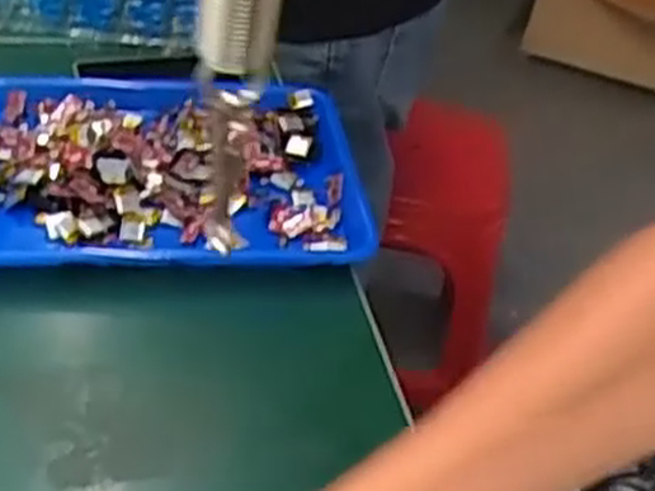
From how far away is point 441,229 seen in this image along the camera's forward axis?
1.35 m

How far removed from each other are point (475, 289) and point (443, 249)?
0.278 feet

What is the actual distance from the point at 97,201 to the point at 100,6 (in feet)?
1.23

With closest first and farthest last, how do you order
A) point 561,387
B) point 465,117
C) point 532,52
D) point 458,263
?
point 561,387 → point 458,263 → point 465,117 → point 532,52

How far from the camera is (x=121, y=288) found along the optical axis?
72.8 cm

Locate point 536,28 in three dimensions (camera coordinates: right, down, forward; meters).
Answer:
(0.496, -0.519, 2.404)

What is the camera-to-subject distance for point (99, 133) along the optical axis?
843 millimetres

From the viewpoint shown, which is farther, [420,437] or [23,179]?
[23,179]

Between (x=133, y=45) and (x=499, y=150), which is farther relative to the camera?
(x=499, y=150)

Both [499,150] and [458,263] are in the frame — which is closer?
[458,263]

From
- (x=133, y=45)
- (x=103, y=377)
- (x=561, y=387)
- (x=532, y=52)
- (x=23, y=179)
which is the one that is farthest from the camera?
(x=532, y=52)

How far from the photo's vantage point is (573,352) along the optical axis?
1.297 feet

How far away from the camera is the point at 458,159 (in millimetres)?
1492

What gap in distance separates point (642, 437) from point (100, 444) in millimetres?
351

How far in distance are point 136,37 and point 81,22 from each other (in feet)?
0.20

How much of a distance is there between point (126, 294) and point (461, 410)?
1.280 feet

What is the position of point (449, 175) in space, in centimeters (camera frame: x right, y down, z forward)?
(18.0, -10.4, 149.0)

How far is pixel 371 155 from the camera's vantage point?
3.518ft

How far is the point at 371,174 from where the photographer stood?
107.7 cm

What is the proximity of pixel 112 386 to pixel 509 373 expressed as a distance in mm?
355

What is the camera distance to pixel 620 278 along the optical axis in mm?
400

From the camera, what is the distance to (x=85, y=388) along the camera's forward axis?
0.66 meters

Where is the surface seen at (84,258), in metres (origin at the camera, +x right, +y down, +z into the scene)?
(-0.180, 0.010, 0.722)
